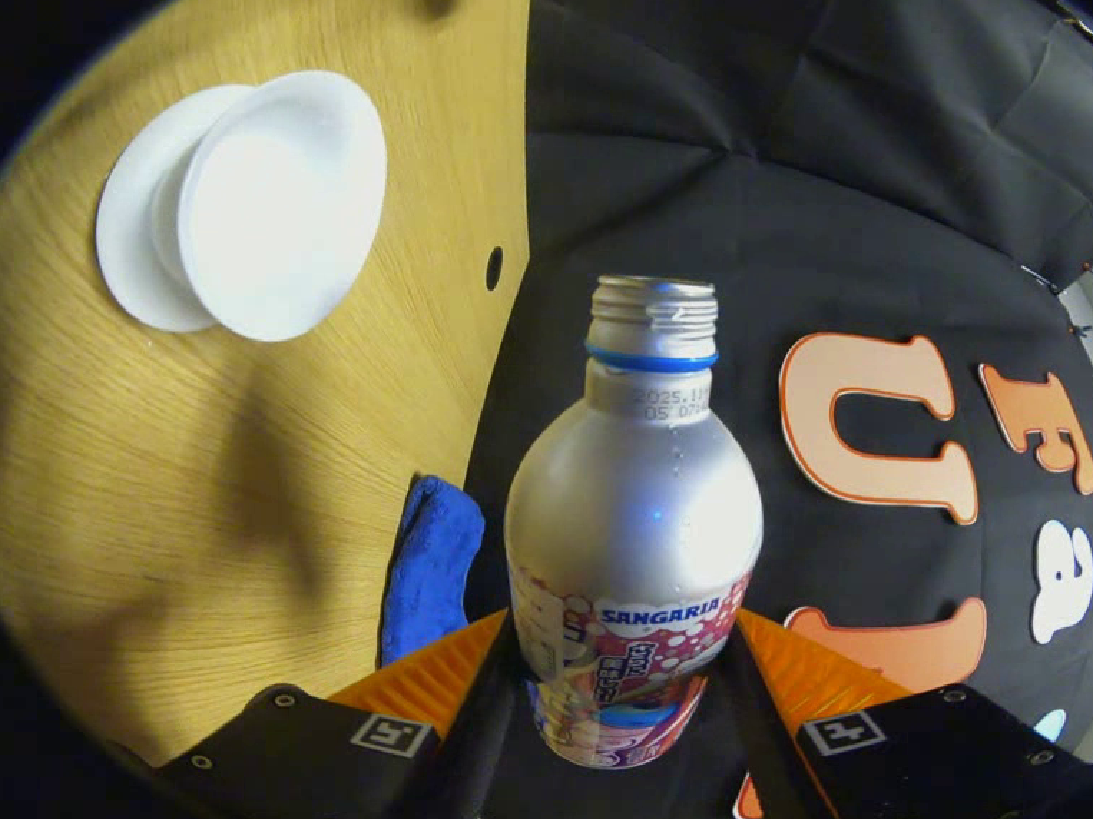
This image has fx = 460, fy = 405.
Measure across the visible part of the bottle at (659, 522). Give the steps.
True span ≈ 5.4 cm
Opposite edges: (504, 522), (761, 522)
Span in pixels = 761 − 504 = 257 px
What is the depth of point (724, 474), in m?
0.090
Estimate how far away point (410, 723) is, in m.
0.063
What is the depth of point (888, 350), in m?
0.597
